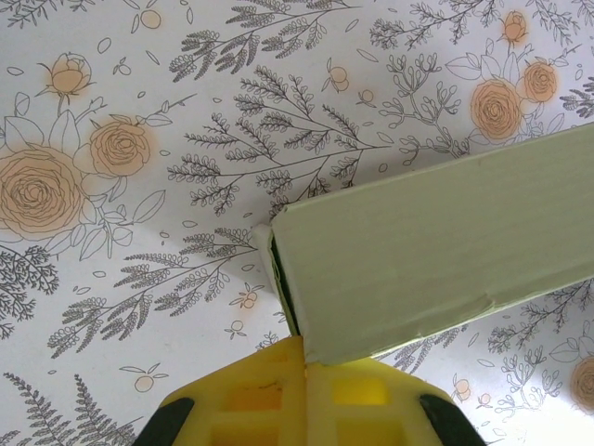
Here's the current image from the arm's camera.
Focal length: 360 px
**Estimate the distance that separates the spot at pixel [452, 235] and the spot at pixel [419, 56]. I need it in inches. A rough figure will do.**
6 inches

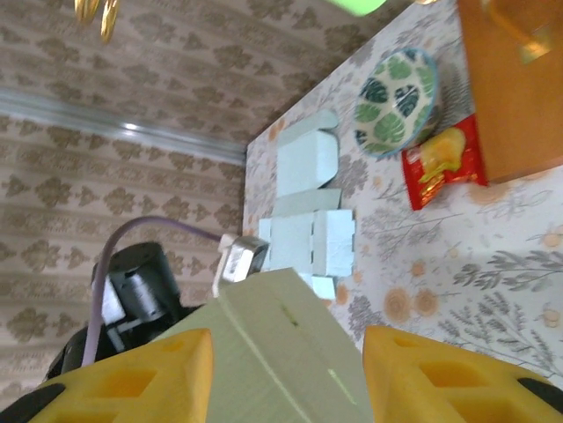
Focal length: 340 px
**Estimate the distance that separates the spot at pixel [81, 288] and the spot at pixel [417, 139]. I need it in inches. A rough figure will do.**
29 inches

